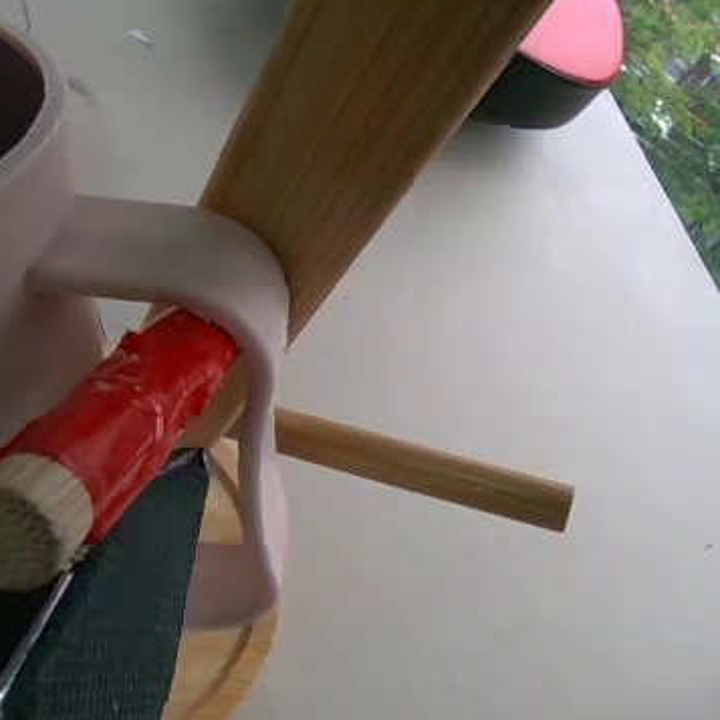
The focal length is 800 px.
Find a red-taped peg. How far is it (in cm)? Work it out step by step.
Location: (109, 442)
Opposite edges: (52, 408), (138, 494)
Apparent size = √((138 − 52)² + (494 − 408)²) = 122 px
Real size ≈ 1.0 cm
Depth = focal length × real size ÷ apparent size = 800 × 1.0 ÷ 122 = 6.6 cm
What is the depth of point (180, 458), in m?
0.102
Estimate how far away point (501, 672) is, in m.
0.259
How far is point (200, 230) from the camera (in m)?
0.097
